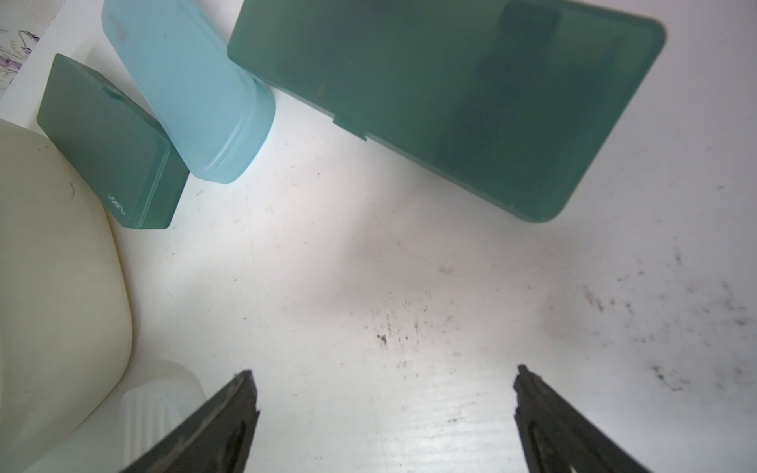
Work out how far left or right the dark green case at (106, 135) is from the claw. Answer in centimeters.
21.6 centimeters to the left
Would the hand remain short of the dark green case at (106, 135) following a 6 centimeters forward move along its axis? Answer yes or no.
yes
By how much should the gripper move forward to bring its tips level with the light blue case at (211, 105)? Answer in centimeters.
12.6 centimeters
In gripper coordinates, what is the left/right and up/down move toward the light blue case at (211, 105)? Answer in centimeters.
11.1 centimeters to the left, then 8.1 centimeters up
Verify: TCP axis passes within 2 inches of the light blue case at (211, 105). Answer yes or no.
no
